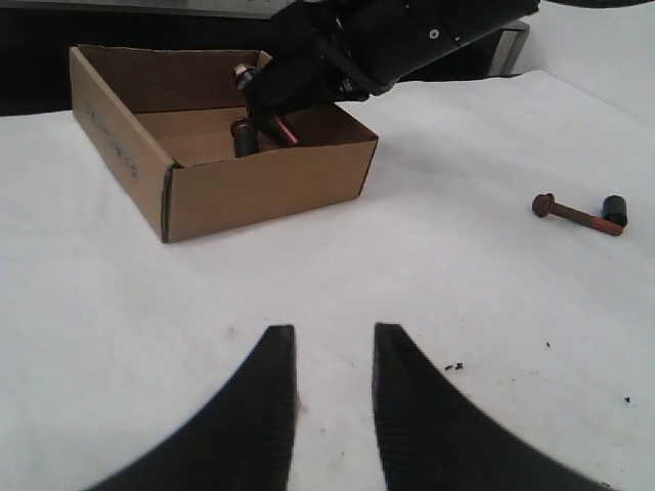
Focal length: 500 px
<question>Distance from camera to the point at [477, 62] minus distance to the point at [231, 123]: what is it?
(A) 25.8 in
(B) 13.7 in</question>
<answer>(B)</answer>
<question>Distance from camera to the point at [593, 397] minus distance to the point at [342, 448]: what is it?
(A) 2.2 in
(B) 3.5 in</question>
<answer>(A)</answer>
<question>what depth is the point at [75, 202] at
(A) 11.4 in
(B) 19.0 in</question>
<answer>(A)</answer>
